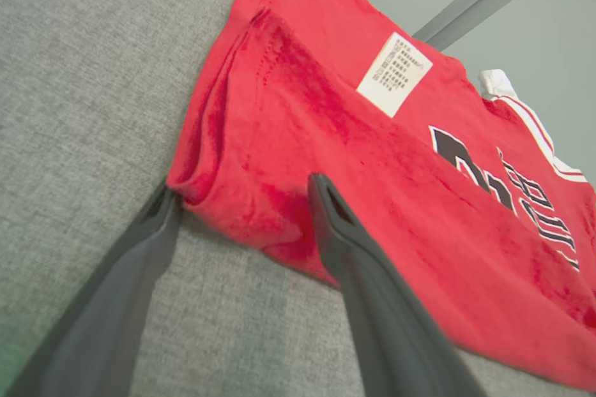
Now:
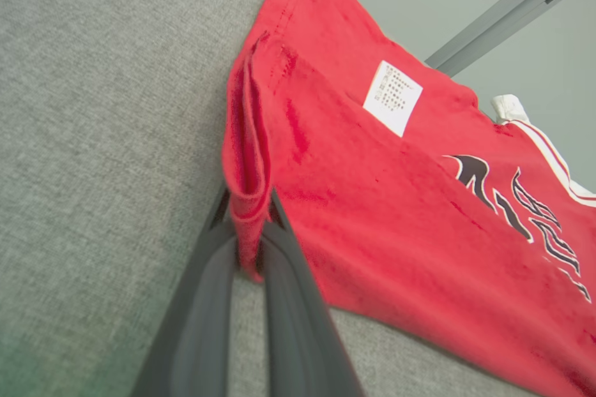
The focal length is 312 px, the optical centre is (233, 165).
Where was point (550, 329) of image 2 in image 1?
[524, 306]
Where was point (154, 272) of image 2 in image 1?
[88, 256]
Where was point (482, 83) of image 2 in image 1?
[470, 56]
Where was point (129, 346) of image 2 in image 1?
hidden
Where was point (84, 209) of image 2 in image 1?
[6, 189]
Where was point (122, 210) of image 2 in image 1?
[52, 190]
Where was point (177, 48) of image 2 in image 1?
[126, 13]
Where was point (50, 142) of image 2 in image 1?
out of view
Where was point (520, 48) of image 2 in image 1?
[508, 22]
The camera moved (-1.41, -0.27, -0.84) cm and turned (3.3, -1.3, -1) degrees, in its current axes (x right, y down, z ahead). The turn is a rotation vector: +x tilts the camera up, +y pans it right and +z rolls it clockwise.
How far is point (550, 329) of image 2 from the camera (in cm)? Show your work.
Same point in image 1: (524, 306)
Lens distortion: too large to triangulate
Depth by eye ≈ 14.7 cm
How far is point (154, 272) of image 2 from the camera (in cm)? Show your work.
Same point in image 1: (88, 256)
Lens distortion: small
With the camera's turn undone = (88, 256) rotated by (-3.3, 1.3, 1) degrees = (92, 272)
Disparity in x = 92 − 154 = -62 px
Pixels from centre = 92 − 233 = -141 px
Depth = (focal length × move right − pixels from centre × move ahead) ÷ disparity = (312 × (-1.41) − (-141) × (-0.84)) ÷ (-62) = (-439.92 − 118.44) ÷ (-62) = -558.36 ÷ (-62) = 9.0 cm
